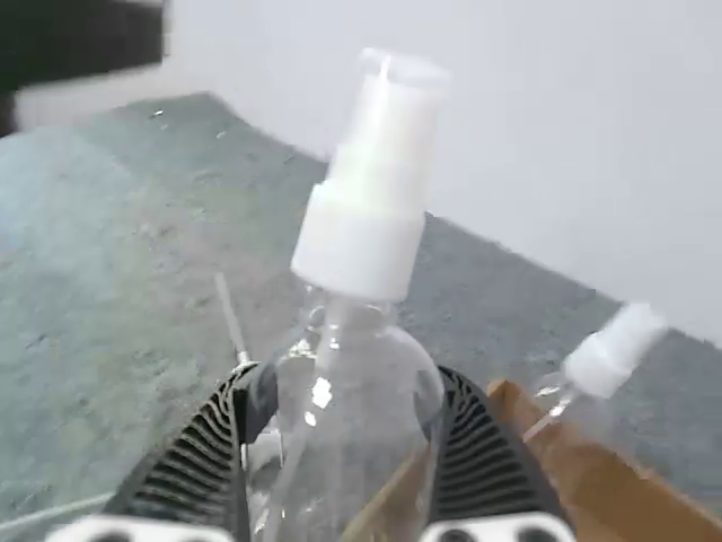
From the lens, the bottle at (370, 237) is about 97 millimetres away.
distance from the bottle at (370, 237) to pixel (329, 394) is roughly 34 millimetres
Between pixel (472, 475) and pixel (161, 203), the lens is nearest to pixel (472, 475).
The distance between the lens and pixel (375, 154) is 95 millimetres.
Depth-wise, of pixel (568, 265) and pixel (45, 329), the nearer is pixel (45, 329).
